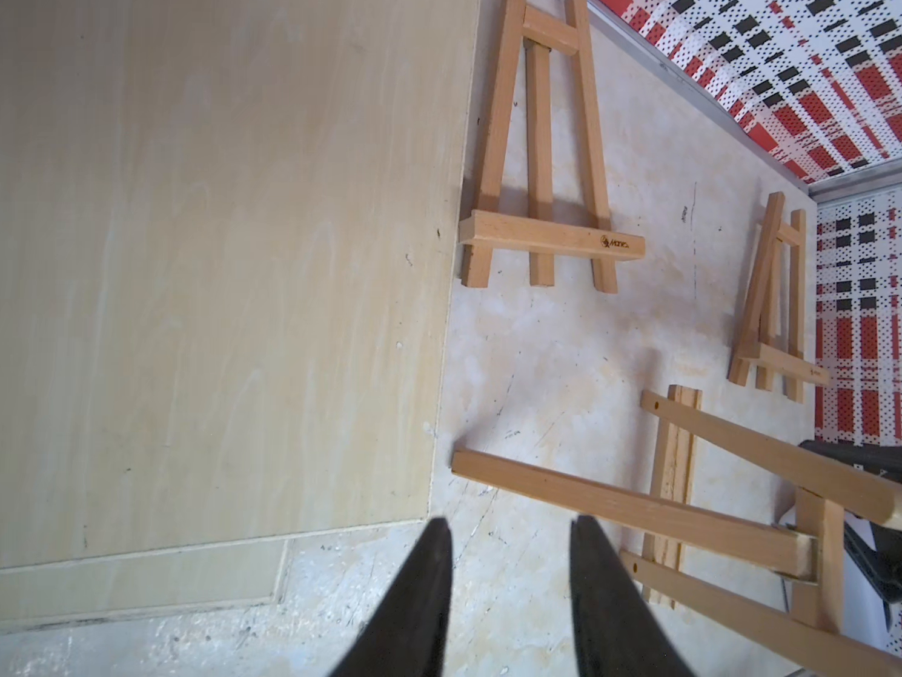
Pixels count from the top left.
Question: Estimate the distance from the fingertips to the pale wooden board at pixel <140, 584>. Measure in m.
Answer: 0.249

